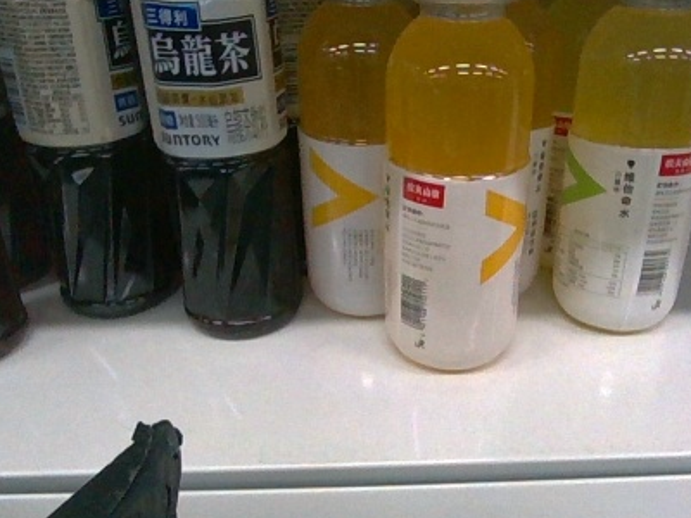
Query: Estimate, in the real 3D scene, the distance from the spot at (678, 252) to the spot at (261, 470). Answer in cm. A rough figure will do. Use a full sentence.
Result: The segment joining the spot at (678, 252) and the spot at (261, 470) has a length of 23 cm.
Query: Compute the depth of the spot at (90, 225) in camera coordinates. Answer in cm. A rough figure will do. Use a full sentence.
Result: The spot at (90, 225) lies at roughly 37 cm from the camera.
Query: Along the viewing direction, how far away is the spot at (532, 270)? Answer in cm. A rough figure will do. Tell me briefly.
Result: The depth of the spot at (532, 270) is 39 cm.
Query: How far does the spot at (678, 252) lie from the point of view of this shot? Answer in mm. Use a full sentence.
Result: The spot at (678, 252) has a depth from the camera of 345 mm.
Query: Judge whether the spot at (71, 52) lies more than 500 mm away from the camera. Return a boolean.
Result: False
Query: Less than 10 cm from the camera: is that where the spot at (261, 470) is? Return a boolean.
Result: False
